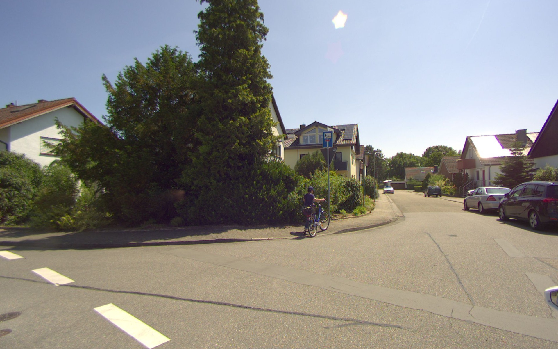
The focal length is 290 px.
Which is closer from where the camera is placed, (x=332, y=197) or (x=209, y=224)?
(x=209, y=224)

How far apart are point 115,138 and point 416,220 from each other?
13.1 m

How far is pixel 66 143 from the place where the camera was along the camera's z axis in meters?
10.8

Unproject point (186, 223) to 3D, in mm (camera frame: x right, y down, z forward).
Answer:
(-3289, 1568, 9925)

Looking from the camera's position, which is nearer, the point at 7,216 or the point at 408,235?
the point at 408,235

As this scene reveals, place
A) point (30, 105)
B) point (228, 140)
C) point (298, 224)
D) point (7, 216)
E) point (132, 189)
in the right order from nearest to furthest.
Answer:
point (228, 140) < point (298, 224) < point (132, 189) < point (7, 216) < point (30, 105)

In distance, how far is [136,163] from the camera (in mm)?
10305

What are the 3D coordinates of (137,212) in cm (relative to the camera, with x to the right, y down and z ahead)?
(-502, 120, 996)

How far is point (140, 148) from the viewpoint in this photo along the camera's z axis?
38.8 ft

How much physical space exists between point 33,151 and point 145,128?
1601 centimetres

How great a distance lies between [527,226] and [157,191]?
42.8 ft

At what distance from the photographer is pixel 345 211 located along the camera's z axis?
13.1 metres

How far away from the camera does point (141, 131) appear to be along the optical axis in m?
11.2

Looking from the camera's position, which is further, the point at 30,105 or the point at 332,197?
the point at 30,105

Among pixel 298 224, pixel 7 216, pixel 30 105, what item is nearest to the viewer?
pixel 298 224

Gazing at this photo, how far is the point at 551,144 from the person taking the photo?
19.7 meters

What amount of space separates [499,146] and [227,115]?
36116mm

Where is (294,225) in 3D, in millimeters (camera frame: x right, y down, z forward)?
(468, 1679, 10203)

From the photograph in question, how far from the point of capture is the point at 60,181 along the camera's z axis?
42.8 ft

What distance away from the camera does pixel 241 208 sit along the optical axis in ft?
32.2

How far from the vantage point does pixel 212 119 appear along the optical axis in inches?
403

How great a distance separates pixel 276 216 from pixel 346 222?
2626 mm

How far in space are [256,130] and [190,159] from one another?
128 inches
